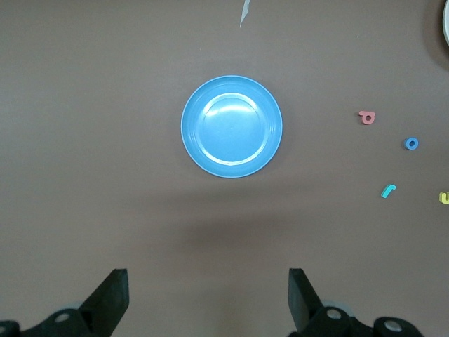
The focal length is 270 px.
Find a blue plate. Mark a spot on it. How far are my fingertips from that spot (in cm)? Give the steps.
Where the fingertips would meet: at (209, 274), depth ~ 16.4 cm
Blue plate: at (231, 121), depth ~ 54.4 cm
Ahead = object depth - fingertip depth = 54.4 - 16.4 = 38.0 cm
Right of the fingertips ~ 2.1 cm
Down from the fingertips ~ -16.3 cm
Distance = sqrt(ahead**2 + right**2 + down**2) = sqrt(38.0**2 + 2.1**2 + (-16.3)**2) = 41.4 cm
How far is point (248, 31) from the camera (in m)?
0.523
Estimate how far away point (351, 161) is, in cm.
56.1
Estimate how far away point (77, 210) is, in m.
0.578
